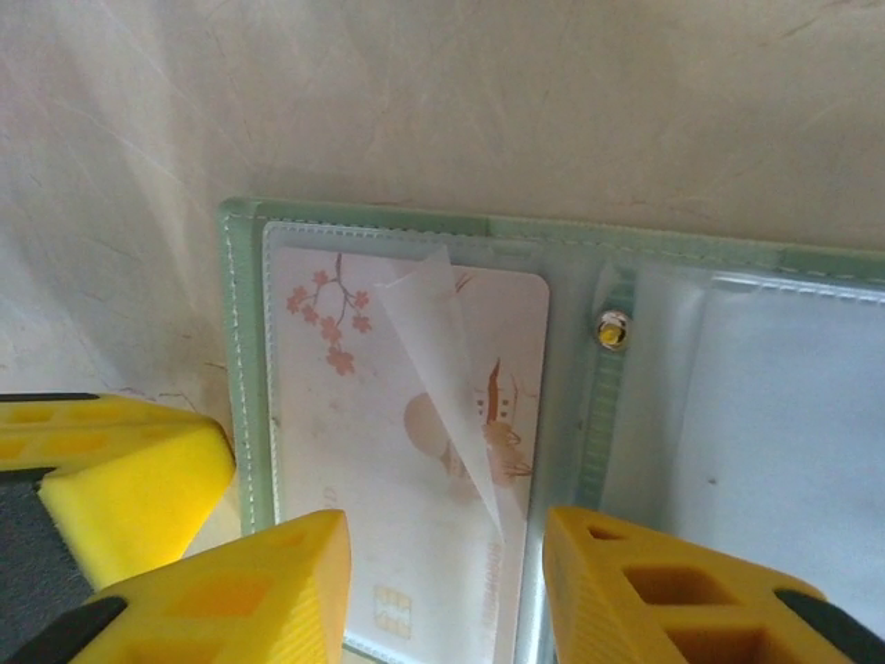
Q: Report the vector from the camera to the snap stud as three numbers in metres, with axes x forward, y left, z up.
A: 0.082, -0.026, 0.001
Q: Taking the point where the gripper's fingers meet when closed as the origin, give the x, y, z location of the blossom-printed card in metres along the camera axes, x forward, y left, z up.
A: 0.015, 0.019, 0.019
